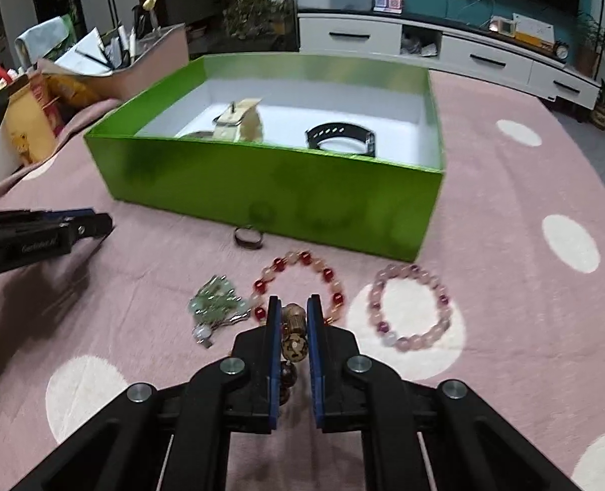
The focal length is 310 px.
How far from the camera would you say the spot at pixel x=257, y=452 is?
The depth is 12.6cm.
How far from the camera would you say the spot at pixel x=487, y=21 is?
The depth is 132.4cm.
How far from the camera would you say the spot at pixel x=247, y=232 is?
The depth is 21.9cm.
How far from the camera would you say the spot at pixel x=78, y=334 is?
The depth is 16.5cm.
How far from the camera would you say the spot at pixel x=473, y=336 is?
The depth is 16.0cm.
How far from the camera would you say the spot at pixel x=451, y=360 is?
The depth is 15.2cm.
